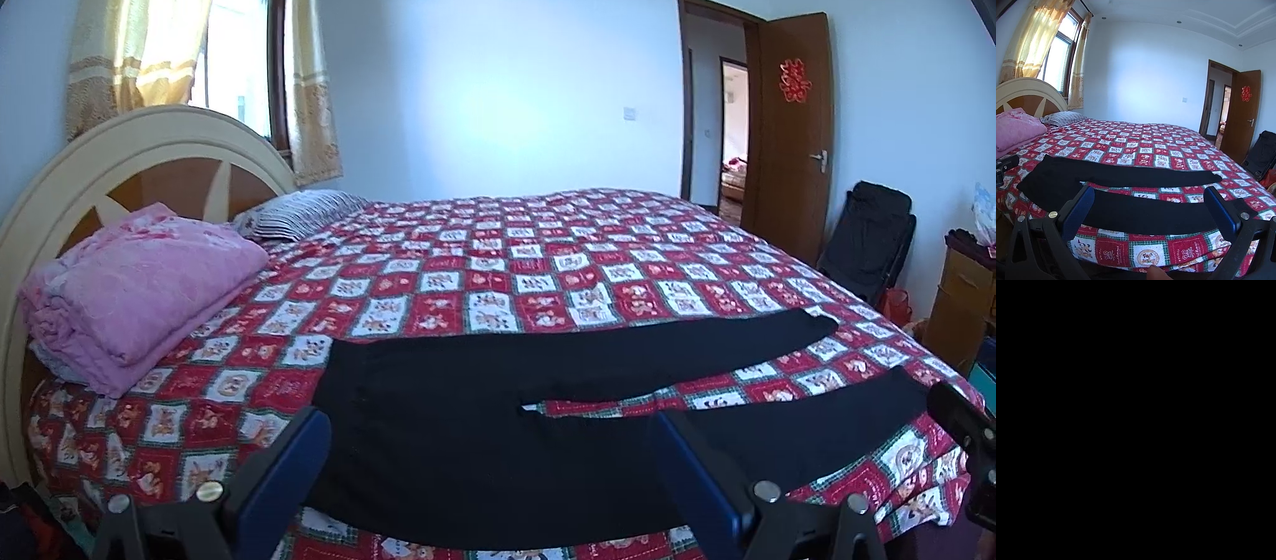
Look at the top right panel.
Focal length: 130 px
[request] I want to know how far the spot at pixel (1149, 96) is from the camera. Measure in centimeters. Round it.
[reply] 250 cm, roughly.
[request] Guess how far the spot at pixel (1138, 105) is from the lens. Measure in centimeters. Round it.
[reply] I'd estimate 256 cm.
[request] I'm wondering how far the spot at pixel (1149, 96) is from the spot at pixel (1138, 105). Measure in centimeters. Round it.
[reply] Estimated: 27 cm.
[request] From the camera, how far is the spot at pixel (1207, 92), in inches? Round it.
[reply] Estimated at 94 in.
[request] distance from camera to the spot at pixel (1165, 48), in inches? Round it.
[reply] The spot at pixel (1165, 48) sits about 86 in away.
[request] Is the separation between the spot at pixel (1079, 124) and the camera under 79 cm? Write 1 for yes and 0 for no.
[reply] 0
